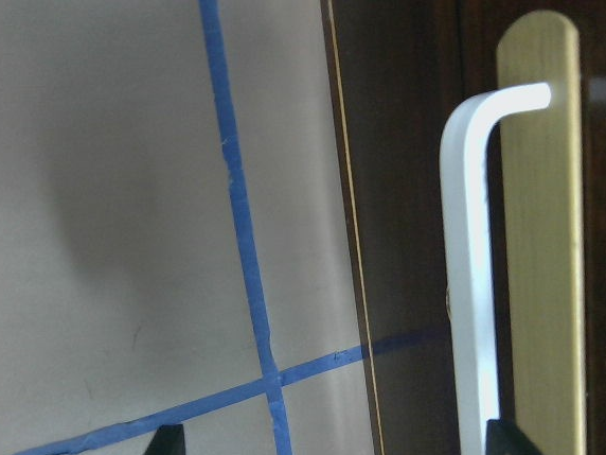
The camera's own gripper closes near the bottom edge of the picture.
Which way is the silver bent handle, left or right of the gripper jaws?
right
